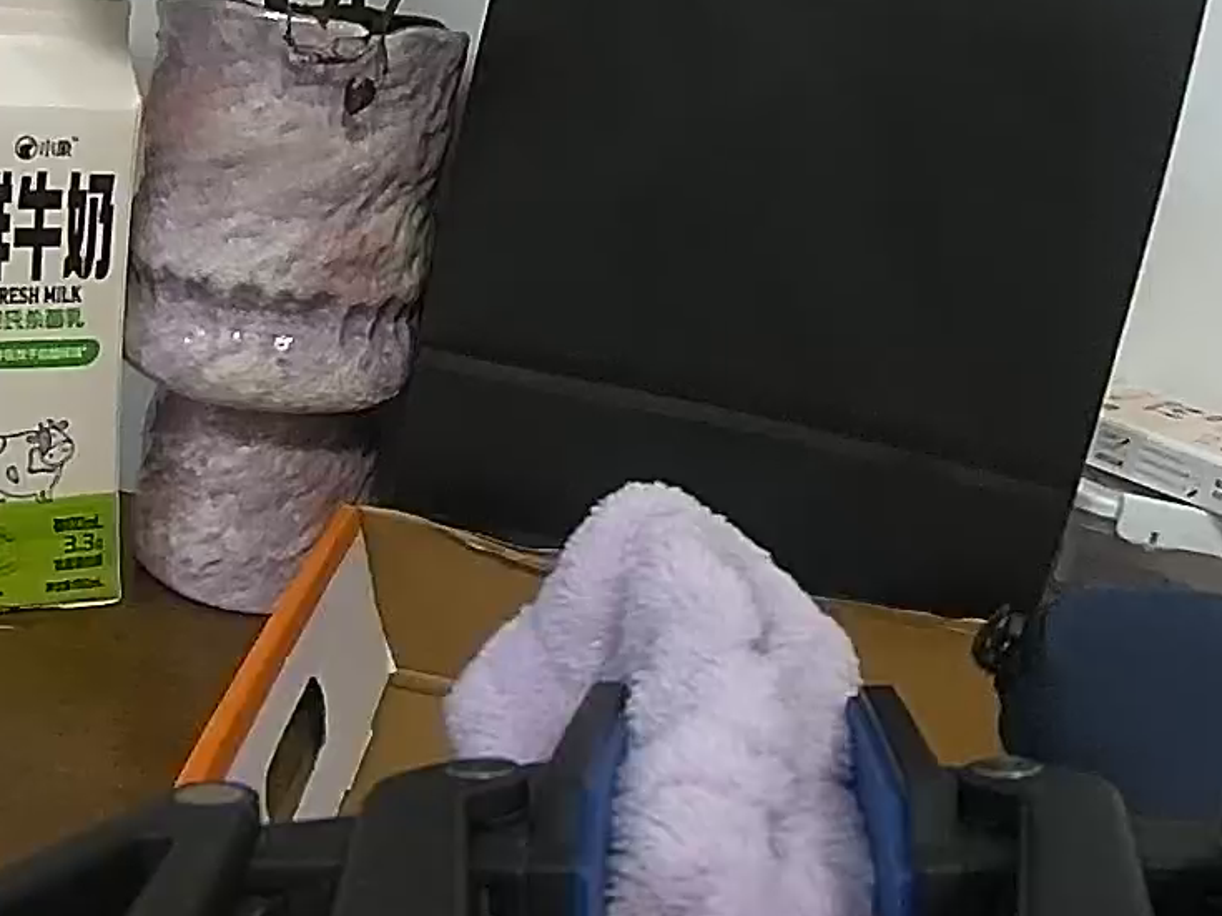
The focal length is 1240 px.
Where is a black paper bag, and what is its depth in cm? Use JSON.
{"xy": [802, 188], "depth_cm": 43.6}
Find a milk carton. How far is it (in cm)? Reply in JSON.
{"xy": [45, 98], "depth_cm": 37.4}
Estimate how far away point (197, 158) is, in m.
0.408
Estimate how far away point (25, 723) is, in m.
0.363
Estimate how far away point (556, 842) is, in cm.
9.8
